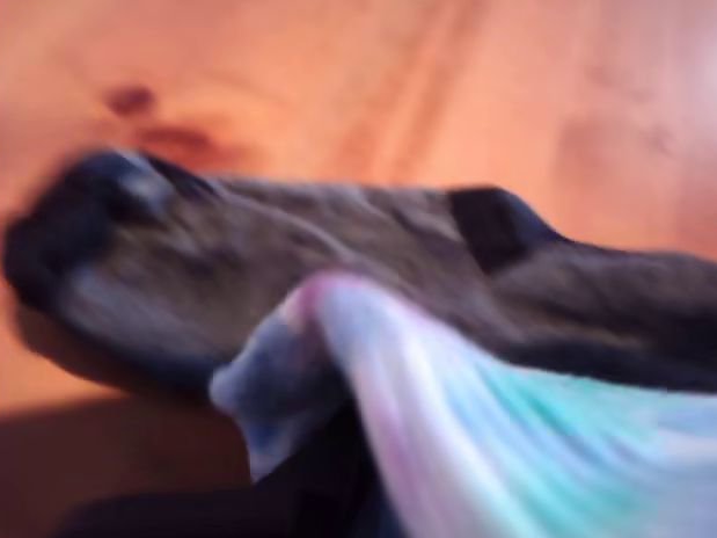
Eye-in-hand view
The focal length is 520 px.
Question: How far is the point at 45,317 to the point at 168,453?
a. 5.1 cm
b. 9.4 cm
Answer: a

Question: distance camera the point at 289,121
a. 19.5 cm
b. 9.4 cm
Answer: a

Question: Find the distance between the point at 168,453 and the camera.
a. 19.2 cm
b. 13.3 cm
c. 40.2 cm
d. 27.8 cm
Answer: b

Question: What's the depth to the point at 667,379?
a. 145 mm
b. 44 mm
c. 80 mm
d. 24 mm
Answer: a

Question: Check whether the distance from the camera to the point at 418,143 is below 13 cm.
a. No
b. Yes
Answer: a

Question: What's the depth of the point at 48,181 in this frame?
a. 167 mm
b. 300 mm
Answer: a

